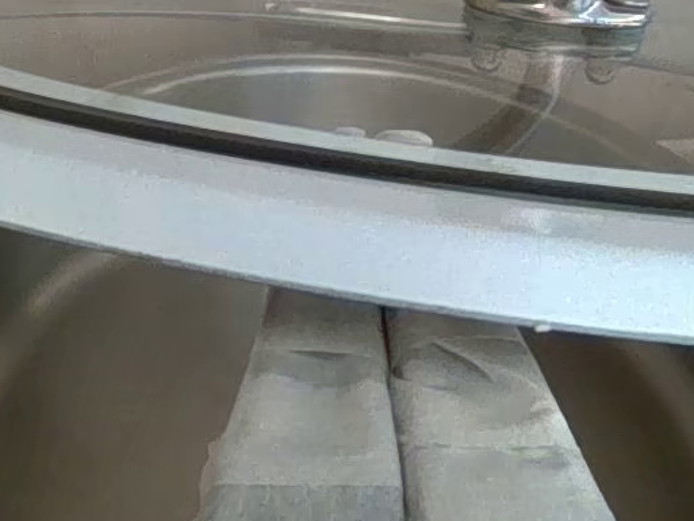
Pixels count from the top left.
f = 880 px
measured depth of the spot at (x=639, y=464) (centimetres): 34.6
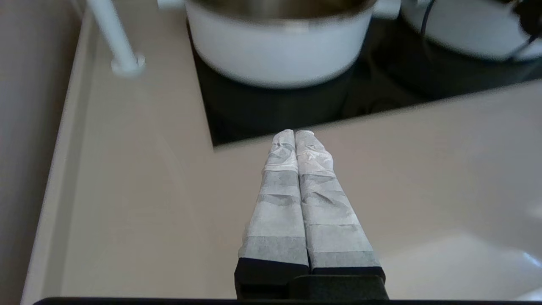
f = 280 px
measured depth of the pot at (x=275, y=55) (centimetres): 41.3
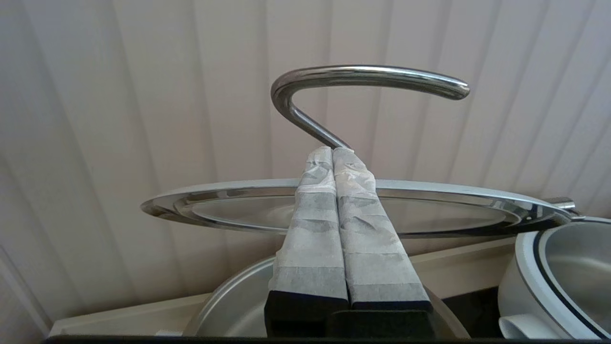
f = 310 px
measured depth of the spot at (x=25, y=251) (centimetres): 41.7
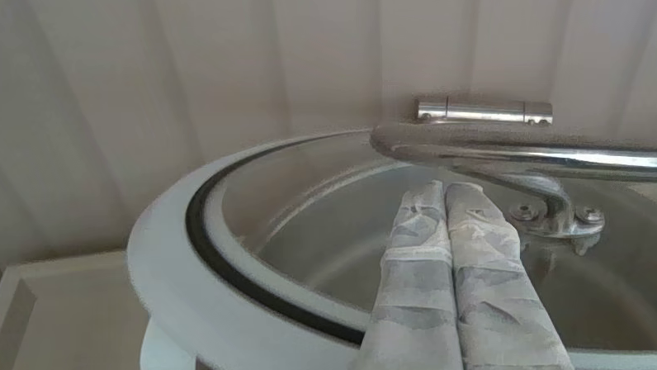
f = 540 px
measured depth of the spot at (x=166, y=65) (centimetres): 41.8
